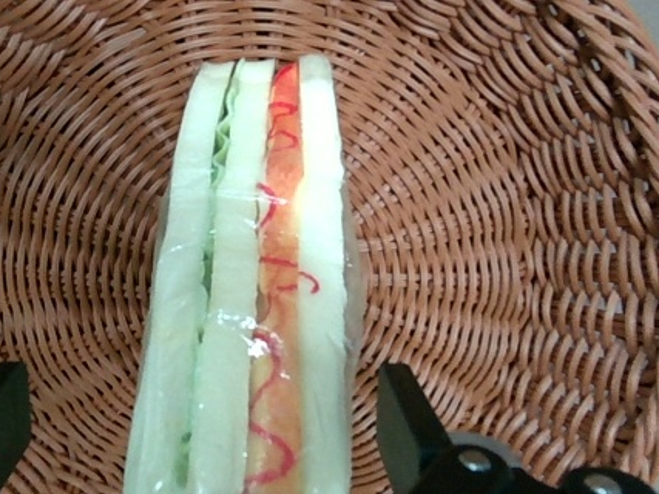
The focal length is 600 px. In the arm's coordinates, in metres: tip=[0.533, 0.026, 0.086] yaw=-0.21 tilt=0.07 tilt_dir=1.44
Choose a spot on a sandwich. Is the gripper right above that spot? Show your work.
Sandwich: at (249, 297)
Spot straight below the gripper: (208, 372)
Offset right in the picture ≈ 0.012 m
Offset up in the picture ≈ 0.024 m
Picture right, in the arm's axes = (cos(yaw), sin(yaw)) = (cos(-0.21), sin(-0.21)) = (0.978, -0.208)
Picture up, in the arm's axes = (-sin(yaw), cos(yaw)) = (0.208, 0.978)
Move = offset right * picture right + offset up * picture up = 0.012 * (0.978, -0.208) + 0.024 * (0.208, 0.978) = (0.017, 0.021) m
New position = tip + move = (0.533, 0.026) + (0.017, 0.021) = (0.550, 0.047) m
Length of the move = sqrt(0.017^2 + 0.021^2) = 0.027 m
Lined up (within 0.02 m)? 0.027 >= 0.02, so no
